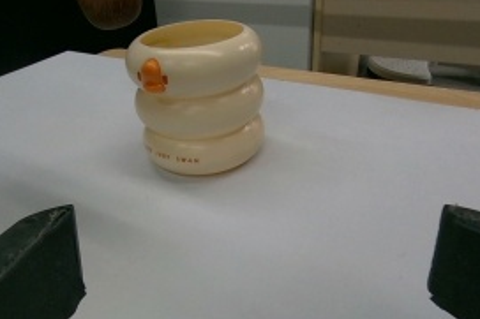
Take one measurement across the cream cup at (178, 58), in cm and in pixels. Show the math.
True span ≈ 9.5 cm
Opposite edges: (126, 58), (260, 58)
Apparent span = 260 - 126 = 134 px
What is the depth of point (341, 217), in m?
0.255
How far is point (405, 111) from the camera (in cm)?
36.8
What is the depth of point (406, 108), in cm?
37.2
